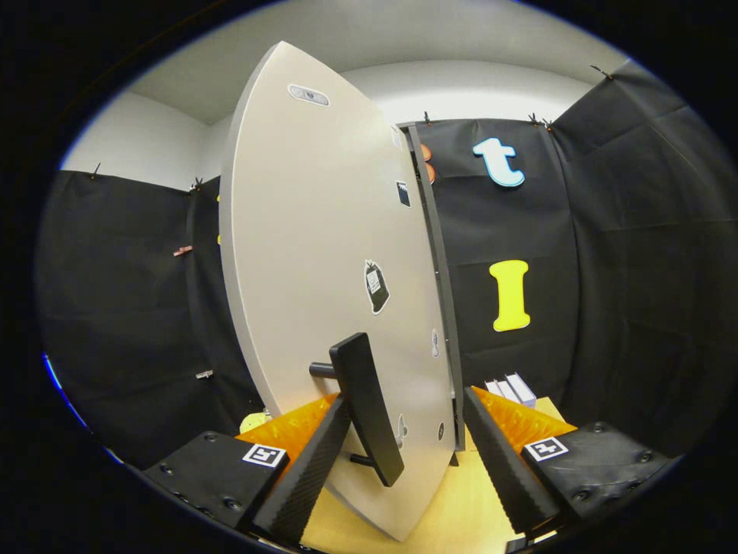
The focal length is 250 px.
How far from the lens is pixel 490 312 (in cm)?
84.0

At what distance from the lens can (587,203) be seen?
65.7cm

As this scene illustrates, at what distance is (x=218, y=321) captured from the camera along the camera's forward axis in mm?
941

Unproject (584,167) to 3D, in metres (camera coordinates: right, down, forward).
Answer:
(0.817, -0.520, 0.619)

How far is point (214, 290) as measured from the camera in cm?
94.9

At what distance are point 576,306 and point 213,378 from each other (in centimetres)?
163.1

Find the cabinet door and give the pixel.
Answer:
(319, 245)

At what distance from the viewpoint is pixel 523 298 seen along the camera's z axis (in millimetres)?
805

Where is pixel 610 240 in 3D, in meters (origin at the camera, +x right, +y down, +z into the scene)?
(0.851, -0.169, 0.583)

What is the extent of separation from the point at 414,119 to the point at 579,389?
1534 millimetres

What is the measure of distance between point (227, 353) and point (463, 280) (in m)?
1.032

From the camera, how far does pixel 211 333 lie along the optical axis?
94.8 centimetres

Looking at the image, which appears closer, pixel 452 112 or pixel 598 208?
pixel 598 208

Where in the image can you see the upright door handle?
(365, 408)

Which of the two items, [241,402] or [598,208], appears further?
[241,402]

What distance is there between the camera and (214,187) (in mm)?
993

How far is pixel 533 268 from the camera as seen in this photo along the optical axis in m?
0.787

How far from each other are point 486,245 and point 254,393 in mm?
1172
